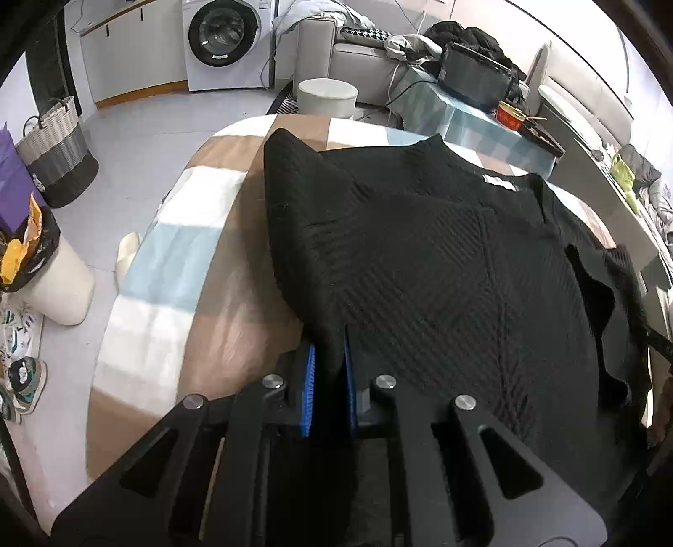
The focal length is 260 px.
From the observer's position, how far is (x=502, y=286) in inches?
6.79

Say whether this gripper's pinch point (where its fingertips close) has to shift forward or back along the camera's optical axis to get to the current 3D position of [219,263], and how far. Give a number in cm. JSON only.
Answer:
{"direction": "forward", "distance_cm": 4.3}

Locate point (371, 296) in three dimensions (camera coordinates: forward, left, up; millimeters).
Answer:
(153, -26, -19)

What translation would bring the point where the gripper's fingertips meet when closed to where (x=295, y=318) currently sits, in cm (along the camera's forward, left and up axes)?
(2.9, 2.0, 0.1)

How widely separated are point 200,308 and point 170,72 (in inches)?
98.70

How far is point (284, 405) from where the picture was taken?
71mm

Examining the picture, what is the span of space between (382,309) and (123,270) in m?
0.845

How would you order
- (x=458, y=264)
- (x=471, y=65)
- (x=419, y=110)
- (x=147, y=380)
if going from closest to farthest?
1. (x=147, y=380)
2. (x=458, y=264)
3. (x=471, y=65)
4. (x=419, y=110)

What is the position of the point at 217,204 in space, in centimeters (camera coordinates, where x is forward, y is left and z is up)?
(20.2, 9.5, 5.1)

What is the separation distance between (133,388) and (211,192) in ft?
0.566

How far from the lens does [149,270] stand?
161 millimetres

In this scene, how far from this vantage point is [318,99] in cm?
111.8

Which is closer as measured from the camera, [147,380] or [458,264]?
[147,380]

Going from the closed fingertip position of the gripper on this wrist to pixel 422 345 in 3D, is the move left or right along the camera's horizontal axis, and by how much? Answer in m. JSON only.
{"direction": "right", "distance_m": 0.056}

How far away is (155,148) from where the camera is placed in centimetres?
111.6

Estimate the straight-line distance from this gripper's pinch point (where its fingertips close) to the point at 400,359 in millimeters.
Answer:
45

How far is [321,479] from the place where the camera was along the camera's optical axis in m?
0.091

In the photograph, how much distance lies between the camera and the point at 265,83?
1.567 meters

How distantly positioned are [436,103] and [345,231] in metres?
0.965

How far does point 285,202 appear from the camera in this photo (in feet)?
0.528

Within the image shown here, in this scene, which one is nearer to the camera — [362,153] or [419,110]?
[362,153]

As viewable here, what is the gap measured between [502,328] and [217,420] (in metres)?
0.184

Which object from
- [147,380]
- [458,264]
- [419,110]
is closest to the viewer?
[147,380]

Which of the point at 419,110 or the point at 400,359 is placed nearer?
the point at 400,359

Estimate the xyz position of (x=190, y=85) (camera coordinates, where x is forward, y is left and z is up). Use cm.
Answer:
(150.9, 113.1, 146.4)

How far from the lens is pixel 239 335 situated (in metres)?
0.148

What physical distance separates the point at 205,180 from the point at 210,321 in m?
0.141
